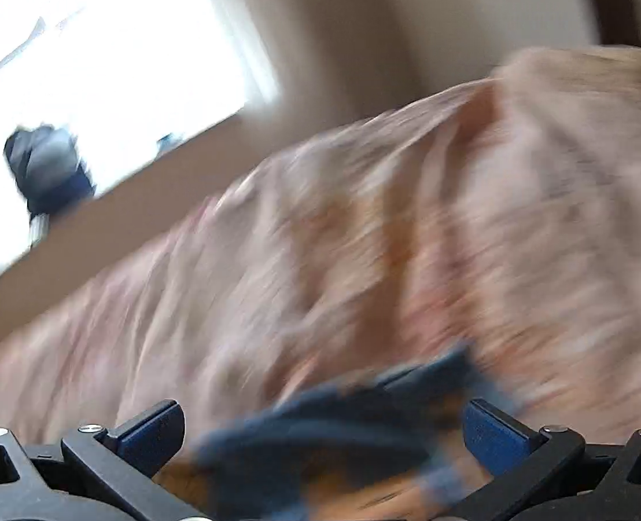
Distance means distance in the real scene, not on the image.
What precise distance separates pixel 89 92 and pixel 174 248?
2087 mm

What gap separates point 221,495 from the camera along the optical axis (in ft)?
0.571

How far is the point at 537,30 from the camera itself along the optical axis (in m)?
0.827

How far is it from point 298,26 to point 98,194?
3.086 ft

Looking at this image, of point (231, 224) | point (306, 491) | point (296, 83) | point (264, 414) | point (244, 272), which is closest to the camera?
point (306, 491)

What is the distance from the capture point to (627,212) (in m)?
0.206

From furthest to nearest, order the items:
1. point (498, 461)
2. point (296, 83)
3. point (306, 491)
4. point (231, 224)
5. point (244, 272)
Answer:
point (296, 83) > point (231, 224) > point (244, 272) > point (306, 491) > point (498, 461)

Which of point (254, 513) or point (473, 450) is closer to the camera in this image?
point (473, 450)

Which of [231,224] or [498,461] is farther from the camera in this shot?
[231,224]

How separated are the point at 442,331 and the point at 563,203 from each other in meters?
0.115

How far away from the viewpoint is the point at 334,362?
8.53 inches

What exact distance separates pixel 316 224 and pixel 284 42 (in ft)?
4.090

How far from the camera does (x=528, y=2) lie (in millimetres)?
796

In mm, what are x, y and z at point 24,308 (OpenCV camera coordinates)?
(-1239, 169, 1497)

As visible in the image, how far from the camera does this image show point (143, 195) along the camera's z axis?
4.957ft

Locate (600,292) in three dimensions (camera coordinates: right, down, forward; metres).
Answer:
(0.134, 0.012, 0.176)

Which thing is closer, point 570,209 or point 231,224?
point 570,209

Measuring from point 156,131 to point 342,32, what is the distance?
117.4 centimetres

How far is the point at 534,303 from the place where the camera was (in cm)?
18.9

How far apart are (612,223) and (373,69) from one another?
1384mm

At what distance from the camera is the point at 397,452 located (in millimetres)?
160

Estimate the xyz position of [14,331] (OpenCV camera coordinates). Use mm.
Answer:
(-1320, 273, 1504)

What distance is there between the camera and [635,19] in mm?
386
